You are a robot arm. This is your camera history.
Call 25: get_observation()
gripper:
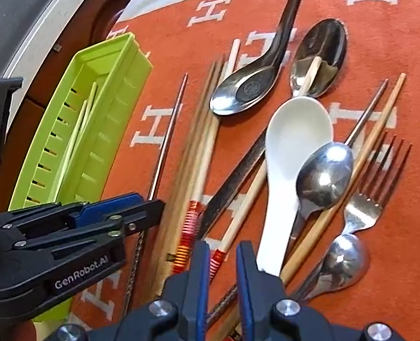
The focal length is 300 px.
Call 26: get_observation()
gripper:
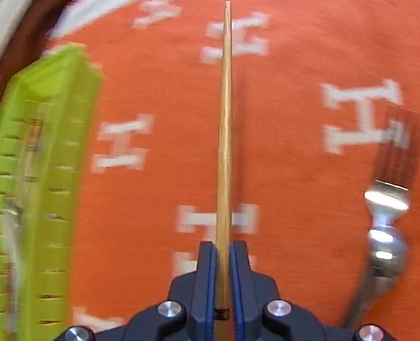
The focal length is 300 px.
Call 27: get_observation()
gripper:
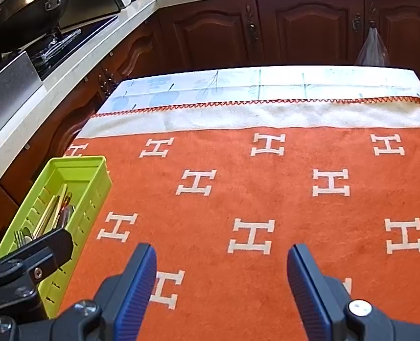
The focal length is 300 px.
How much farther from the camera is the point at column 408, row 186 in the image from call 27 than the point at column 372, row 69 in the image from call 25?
13.5 centimetres.
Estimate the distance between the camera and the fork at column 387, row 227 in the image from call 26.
~12.8 centimetres.
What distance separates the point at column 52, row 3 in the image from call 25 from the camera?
~39.5 centimetres.
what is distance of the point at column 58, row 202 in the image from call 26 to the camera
~20.9 centimetres.
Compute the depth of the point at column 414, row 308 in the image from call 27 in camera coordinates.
~21.7 centimetres.
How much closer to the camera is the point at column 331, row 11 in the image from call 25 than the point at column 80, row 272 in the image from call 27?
11.9 centimetres.
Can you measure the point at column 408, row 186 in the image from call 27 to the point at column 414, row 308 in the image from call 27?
~15.9 centimetres.
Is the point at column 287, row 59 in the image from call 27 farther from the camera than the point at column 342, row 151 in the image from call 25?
Yep.
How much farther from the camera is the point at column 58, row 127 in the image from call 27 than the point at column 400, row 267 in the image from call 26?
46.2 centimetres.
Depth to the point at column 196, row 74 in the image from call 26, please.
~21.5 centimetres.
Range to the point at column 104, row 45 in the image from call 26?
~28.7 centimetres.
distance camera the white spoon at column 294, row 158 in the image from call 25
~17.6 centimetres.
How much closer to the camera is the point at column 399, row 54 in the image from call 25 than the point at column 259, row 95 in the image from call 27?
34.7 centimetres.
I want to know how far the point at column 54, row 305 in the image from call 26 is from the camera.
~18.9 centimetres.
